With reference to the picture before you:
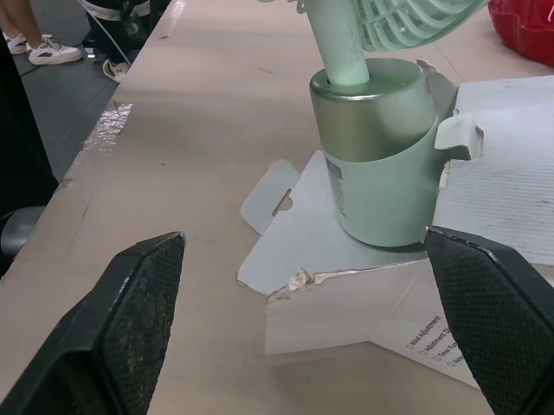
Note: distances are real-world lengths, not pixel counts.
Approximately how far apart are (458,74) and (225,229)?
0.369 m

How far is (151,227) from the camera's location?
23.3 centimetres

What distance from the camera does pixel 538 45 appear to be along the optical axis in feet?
1.434

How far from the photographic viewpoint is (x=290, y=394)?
0.166 metres

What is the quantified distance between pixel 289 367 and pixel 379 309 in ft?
0.202

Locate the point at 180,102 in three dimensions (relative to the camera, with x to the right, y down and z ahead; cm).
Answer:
(-9.7, -10.7, 34.2)

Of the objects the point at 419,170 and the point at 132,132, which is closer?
the point at 419,170

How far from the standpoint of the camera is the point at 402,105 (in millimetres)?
160

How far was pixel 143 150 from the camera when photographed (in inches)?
11.32

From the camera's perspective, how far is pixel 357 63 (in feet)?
0.526

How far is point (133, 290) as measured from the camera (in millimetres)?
67

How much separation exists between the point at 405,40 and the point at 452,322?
0.118 metres

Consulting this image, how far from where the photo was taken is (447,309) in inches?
3.48

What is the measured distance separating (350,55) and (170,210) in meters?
0.158

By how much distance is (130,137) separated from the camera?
299 millimetres

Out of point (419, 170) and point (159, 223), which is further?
point (159, 223)

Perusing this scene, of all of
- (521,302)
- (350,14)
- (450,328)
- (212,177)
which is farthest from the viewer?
(212,177)

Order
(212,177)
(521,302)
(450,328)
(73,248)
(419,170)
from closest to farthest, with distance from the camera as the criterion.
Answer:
1. (521,302)
2. (450,328)
3. (419,170)
4. (73,248)
5. (212,177)

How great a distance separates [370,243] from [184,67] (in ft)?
1.019

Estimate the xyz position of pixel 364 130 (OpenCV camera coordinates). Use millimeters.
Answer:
(43, -38, 166)

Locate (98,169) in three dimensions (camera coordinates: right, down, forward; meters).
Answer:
(-0.142, -0.032, 0.269)

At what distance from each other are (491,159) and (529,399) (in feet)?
0.382

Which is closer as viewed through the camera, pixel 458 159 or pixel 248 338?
pixel 458 159
